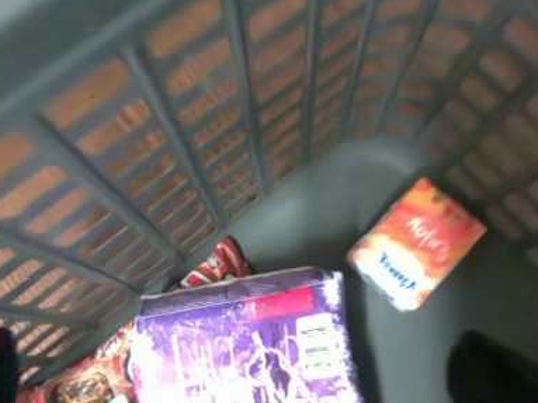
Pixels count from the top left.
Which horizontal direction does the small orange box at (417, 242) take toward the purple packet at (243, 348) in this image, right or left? left
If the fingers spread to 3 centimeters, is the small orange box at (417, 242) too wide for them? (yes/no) Yes
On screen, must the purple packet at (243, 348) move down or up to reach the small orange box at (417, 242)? up
